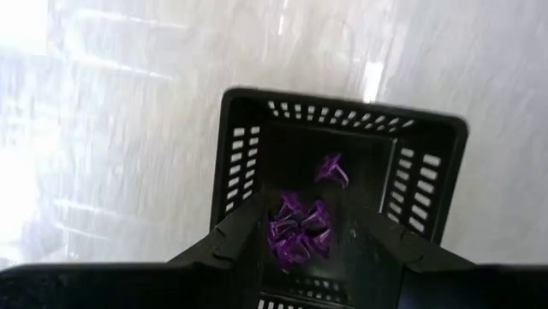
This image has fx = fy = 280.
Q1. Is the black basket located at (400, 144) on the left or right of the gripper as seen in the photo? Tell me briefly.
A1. From what I can see, right.

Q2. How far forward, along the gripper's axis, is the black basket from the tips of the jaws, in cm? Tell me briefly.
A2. Around 6.5cm to go.

